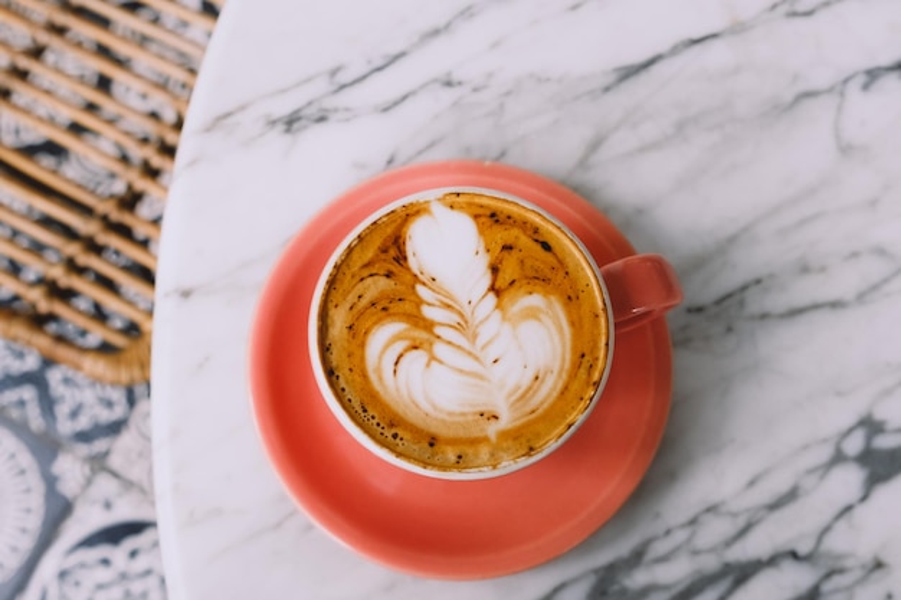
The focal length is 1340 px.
Query: Give an estimate of the distance between the rim of cup near (376, 445) and the pink saucer near (438, 504). (in centimetres)
Result: Approximately 5 centimetres
Query: Give an estimate of the distance between the cup handle near (641, 289) and the white milk foam near (467, 340). (in centimetres)
Result: Approximately 6 centimetres
Query: Give an estimate of the distance between the cappuccino in cup near (462, 333) and pixel (662, 502). (in centimetres)
Result: Approximately 10 centimetres
Query: Give an estimate of the distance between pixel (469, 213) and pixel (526, 2). (in centimetres)
Result: Approximately 11 centimetres
